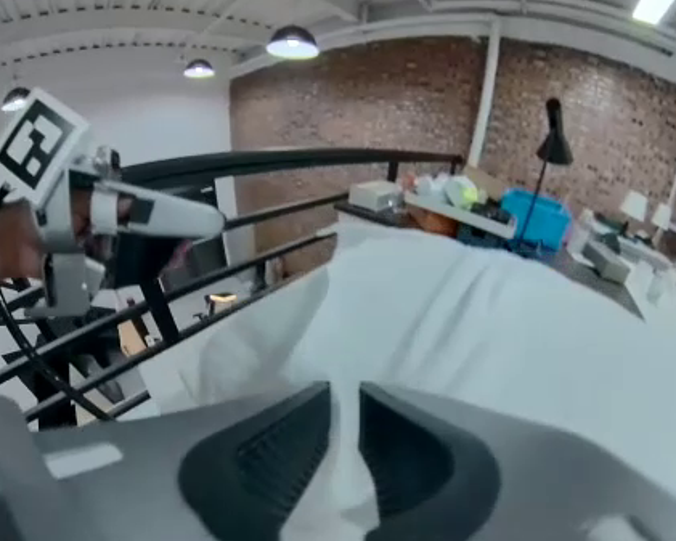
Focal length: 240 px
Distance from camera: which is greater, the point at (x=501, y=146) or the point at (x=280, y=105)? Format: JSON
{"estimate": "point at (x=280, y=105)"}
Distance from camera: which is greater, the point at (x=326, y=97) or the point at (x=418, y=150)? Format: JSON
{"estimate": "point at (x=326, y=97)"}
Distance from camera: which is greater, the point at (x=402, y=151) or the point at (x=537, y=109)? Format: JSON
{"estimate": "point at (x=537, y=109)"}
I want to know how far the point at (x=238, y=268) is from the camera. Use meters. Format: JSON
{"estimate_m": 0.90}
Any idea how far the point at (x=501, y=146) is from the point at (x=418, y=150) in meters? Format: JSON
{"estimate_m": 1.00}
